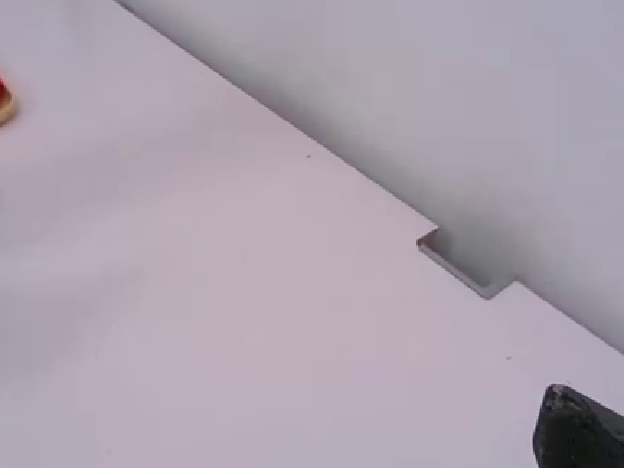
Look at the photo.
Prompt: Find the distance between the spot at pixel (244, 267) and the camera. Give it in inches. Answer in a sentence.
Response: Measured from the camera, the spot at pixel (244, 267) is 15.2 inches away.

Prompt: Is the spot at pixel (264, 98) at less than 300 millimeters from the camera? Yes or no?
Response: no

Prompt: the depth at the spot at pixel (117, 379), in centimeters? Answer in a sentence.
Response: The depth of the spot at pixel (117, 379) is 31.0 centimeters.

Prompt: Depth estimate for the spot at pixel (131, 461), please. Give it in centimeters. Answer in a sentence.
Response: The spot at pixel (131, 461) sits 27.8 centimeters from the camera.

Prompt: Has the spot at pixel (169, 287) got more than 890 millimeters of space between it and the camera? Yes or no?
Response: no

